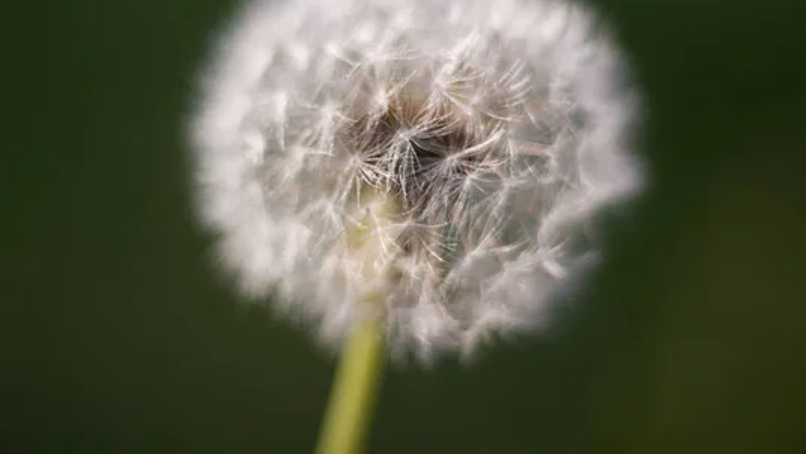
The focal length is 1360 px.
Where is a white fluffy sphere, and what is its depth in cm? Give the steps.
Pixel: (412, 143)
Edge pixels: (193, 137), (632, 155)
Span in the image = √((632 - 193)² + (155 - 137)²) = 439 px
Real span ≈ 4.4 cm
Depth = focal length · real span / span in the image = 1360 · 4.4 / 439 = 13.6 cm
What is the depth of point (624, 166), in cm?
14.0
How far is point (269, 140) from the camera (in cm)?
13.9
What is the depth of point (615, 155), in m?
0.14
